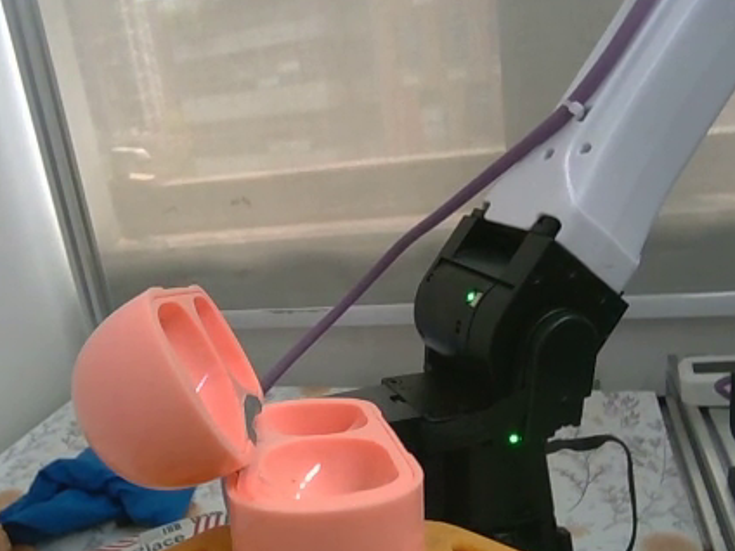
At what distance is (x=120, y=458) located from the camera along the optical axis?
0.230ft

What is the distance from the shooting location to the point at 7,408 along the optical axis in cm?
80.5

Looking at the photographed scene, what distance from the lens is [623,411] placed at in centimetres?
69.2

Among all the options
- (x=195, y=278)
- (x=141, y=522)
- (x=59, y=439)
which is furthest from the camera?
(x=195, y=278)

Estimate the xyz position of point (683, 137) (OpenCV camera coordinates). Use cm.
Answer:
(13.7, -6.0, 30.9)

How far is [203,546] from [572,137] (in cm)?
27.0

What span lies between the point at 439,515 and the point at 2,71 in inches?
31.55

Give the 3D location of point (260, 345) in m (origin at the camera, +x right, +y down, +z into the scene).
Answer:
(-0.151, 0.099, 0.952)

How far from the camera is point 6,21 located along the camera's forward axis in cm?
82.2

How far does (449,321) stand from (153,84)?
695 millimetres

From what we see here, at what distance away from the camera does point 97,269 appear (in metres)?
0.914

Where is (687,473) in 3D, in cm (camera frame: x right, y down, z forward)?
(27.3, 17.0, 59.2)

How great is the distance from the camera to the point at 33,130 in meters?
0.852

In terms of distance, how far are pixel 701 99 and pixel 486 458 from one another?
0.597 ft

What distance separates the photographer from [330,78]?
2.720 feet

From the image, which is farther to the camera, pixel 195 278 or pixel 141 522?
pixel 195 278

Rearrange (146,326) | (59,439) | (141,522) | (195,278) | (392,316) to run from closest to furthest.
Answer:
(146,326), (141,522), (59,439), (392,316), (195,278)

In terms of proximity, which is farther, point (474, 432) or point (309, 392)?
point (309, 392)

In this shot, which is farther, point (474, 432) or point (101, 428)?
point (474, 432)

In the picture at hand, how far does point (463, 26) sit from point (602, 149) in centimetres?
53.2

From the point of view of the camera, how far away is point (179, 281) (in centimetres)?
95.8

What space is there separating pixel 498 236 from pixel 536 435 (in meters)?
0.090

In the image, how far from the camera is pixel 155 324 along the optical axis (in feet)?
0.222
